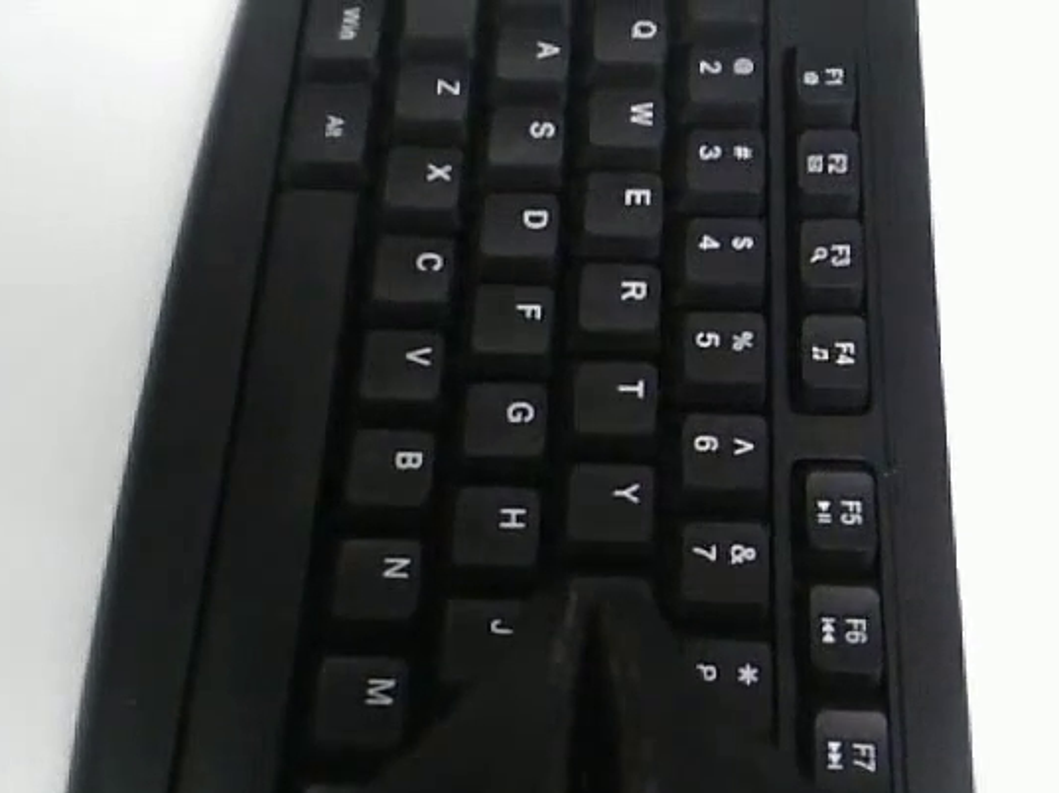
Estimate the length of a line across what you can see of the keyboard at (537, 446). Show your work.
Physical size ≈ 14.4 cm
Endpoints: (126, 477), (941, 417)
Size in the image = √((941 - 126)² + (477 - 417)²) = 817 px
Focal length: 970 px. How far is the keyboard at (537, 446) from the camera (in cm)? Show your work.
Distance = focal length · physical size / size in the image = 970 · 14.4 / 817 = 17.1 cm
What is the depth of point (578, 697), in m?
0.10
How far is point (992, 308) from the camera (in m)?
0.20
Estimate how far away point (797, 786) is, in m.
0.07
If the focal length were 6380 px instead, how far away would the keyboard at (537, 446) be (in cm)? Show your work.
Distance = focal length · physical size / size in the image = 6380 · 14.4 / 817 = 112.5 cm
